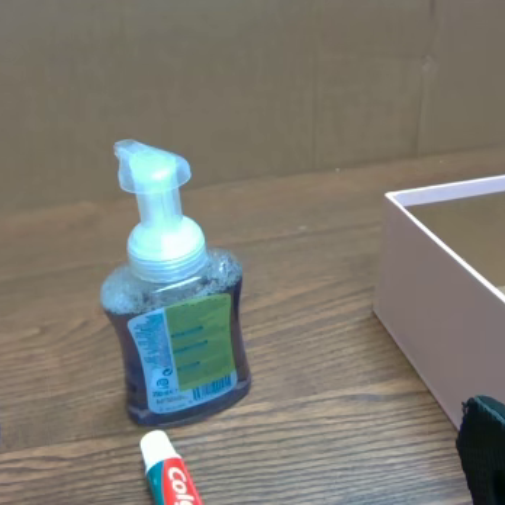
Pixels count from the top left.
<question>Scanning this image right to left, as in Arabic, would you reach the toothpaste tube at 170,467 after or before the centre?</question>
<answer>after</answer>
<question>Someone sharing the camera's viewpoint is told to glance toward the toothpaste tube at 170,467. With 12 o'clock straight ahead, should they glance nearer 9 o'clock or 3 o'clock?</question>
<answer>9 o'clock</answer>
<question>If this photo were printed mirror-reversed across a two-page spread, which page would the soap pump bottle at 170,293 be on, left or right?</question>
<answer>right</answer>
